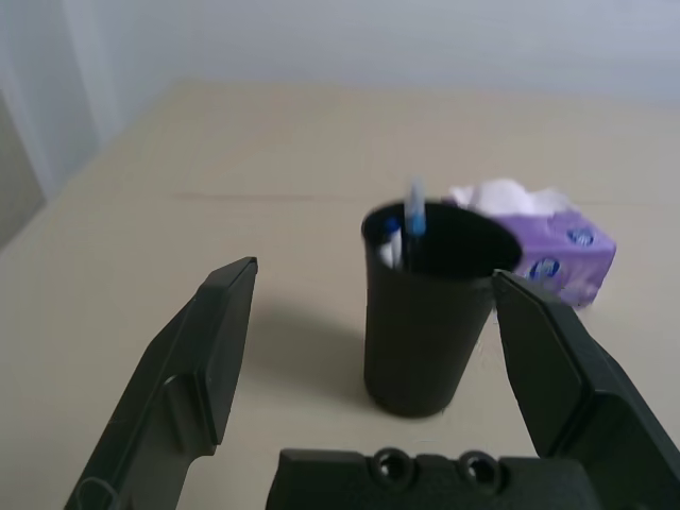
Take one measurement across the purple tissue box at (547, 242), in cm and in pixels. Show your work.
True span ≈ 13.0 cm
Opposite edges: (483, 182), (598, 289)
Span in the image = √((598 - 483)² + (289 - 182)²) = 157 px
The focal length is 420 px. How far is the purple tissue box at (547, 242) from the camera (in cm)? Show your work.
Depth = focal length · true span / span in the image = 420 · 13.0 / 157 = 34.8 cm
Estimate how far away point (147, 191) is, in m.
0.512
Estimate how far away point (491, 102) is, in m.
0.926
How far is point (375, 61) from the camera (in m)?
1.020
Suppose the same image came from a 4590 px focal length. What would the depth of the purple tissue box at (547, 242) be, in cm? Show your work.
Depth = focal length · true span / span in the image = 4590 · 13.0 / 157 = 380.1 cm
